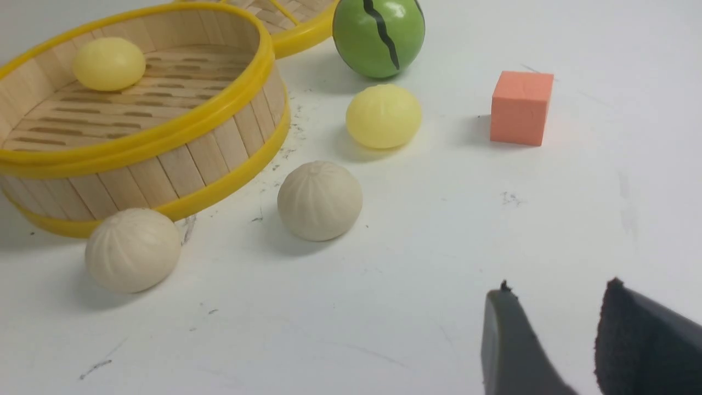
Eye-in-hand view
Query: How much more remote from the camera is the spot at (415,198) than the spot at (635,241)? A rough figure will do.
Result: Around 5cm, I think.
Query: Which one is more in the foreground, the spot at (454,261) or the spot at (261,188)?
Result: Pretty sure it's the spot at (454,261).
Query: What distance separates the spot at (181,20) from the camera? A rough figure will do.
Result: About 44cm.
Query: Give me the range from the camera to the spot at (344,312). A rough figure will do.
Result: That's 26cm.
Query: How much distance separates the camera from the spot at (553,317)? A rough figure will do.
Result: Roughly 24cm from the viewpoint.
